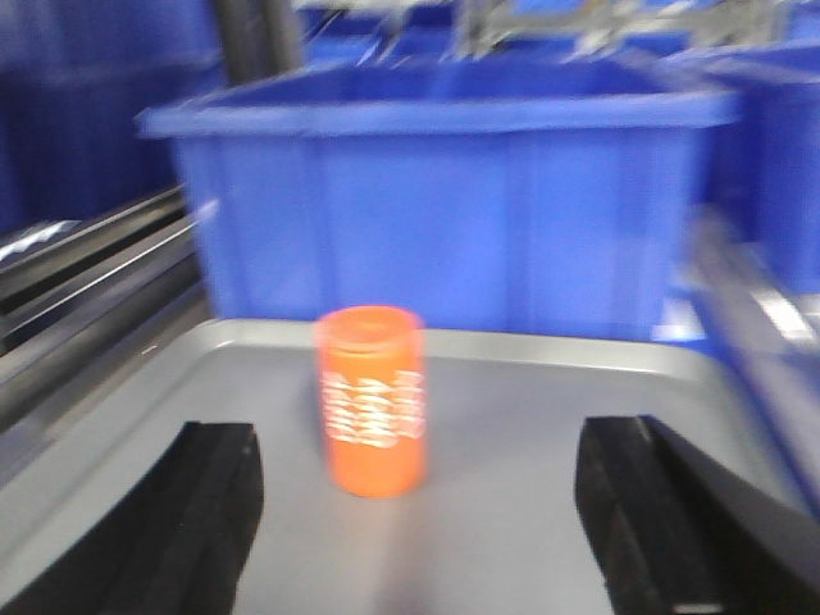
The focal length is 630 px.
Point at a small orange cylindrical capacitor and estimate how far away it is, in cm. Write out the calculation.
Pixel: (372, 401)
Edge pixels: (367, 307), (377, 497)
Size in the image = sqrt((377 - 367)^2 + (497 - 307)^2) = 190 px
Physical size: about 9.3 cm
Depth = focal length * physical size / size in the image = 630 * 9.3 / 190 = 30.8 cm
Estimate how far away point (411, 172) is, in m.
0.403
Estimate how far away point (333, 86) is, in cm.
75.3
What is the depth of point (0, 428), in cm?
37.7
